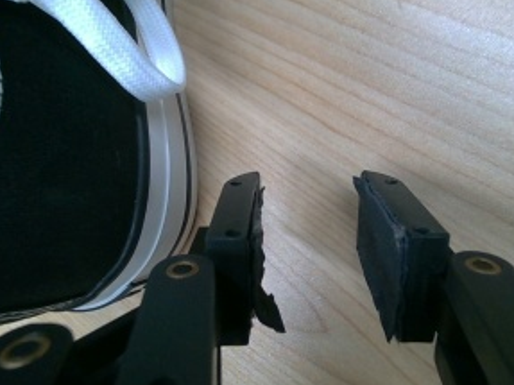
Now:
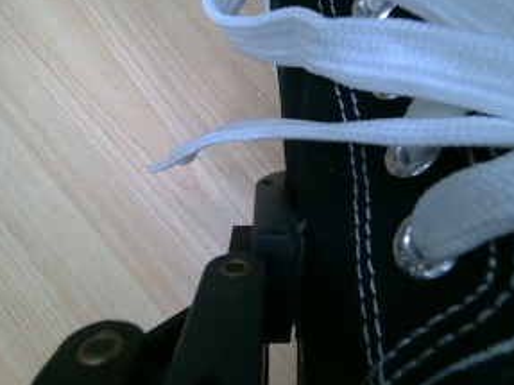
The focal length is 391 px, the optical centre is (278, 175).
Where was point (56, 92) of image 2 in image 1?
out of view
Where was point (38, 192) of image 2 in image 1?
out of view
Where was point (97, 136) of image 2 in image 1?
out of view
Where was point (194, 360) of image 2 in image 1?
on the gripper
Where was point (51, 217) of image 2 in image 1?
out of view
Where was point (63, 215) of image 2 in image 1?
out of view
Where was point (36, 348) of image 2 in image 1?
out of view
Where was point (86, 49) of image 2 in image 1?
out of view
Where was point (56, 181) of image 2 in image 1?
out of view
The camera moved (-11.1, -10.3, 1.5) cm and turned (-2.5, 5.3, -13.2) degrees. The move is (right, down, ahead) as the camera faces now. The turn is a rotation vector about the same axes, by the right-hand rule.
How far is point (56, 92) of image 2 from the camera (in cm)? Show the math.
Same point in image 1: out of view, so can't triangulate
Estimated depth ~ 14.6 cm
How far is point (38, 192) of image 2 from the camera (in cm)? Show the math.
Same point in image 1: out of view, so can't triangulate
Estimated depth ~ 14.6 cm
